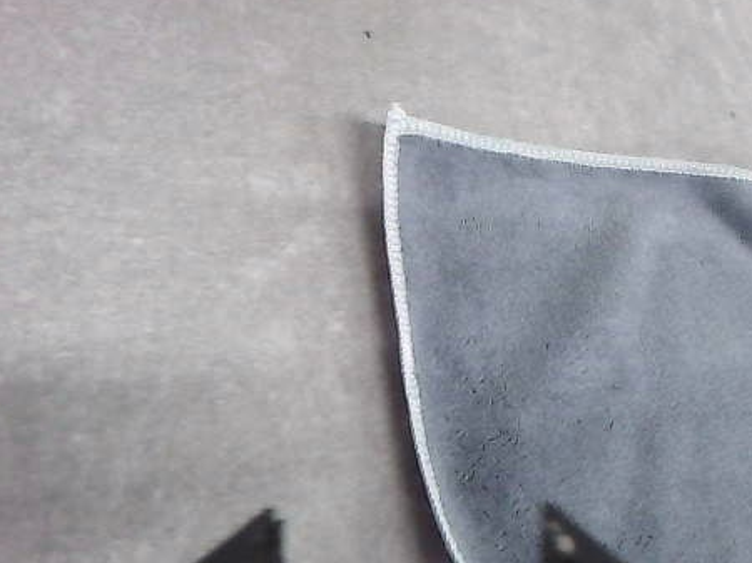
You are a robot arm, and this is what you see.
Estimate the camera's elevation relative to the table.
~22.4 cm

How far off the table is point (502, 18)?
~0.0 cm

